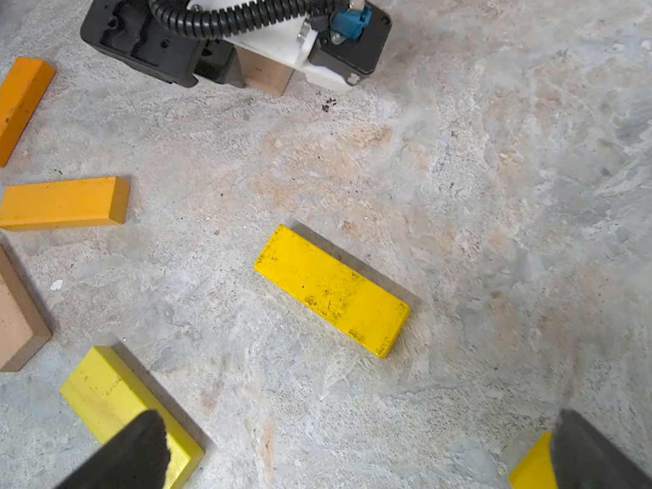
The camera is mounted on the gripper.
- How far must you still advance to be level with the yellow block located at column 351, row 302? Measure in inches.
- 4.6 in
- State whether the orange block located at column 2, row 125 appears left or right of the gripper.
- left
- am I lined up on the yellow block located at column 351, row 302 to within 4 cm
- no
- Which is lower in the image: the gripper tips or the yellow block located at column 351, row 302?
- the gripper tips
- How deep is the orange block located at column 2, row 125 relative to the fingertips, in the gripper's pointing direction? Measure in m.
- 0.251 m
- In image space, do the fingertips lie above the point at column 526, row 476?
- yes
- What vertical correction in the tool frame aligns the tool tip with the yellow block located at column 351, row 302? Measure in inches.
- down 2.6 in
